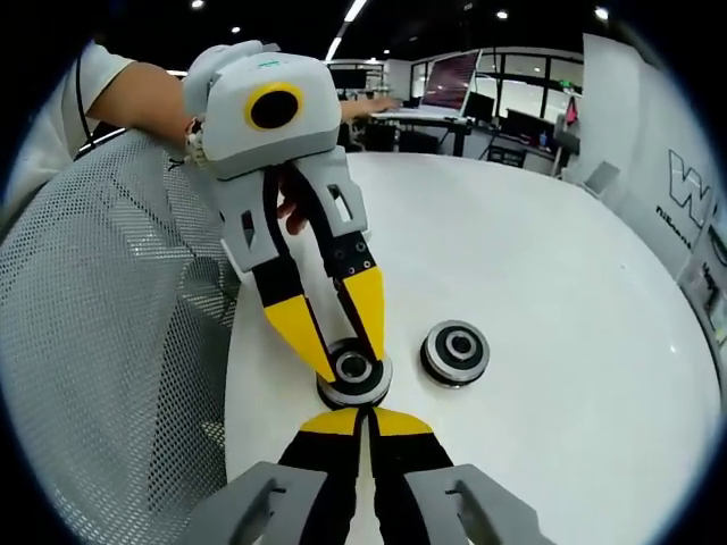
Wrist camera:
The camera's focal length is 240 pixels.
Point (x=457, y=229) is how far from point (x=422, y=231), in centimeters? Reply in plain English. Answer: Point (x=422, y=231) and point (x=457, y=229) are 4.6 centimeters apart.
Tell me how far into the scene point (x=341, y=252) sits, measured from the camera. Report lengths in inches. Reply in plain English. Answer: Point (x=341, y=252) is at a depth of 4.8 inches.
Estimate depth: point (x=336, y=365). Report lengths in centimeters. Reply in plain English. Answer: The range from the camera to point (x=336, y=365) is 12.4 centimeters.
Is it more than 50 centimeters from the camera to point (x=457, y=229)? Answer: No
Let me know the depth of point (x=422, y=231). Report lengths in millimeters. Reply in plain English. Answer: In camera coordinates, point (x=422, y=231) has a depth of 256 millimeters.
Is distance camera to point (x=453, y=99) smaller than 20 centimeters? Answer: No
